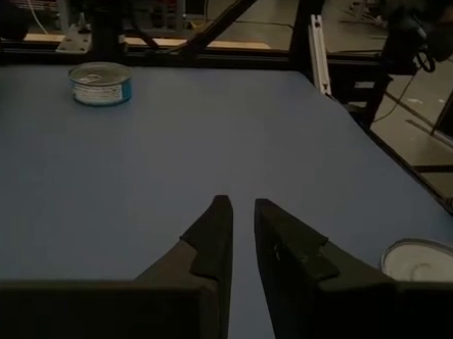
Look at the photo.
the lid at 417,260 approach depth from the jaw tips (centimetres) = 10.4
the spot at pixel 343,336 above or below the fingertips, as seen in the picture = below
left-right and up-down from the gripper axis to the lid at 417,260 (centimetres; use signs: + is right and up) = +13.7, -9.7
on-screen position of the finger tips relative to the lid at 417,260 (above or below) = above
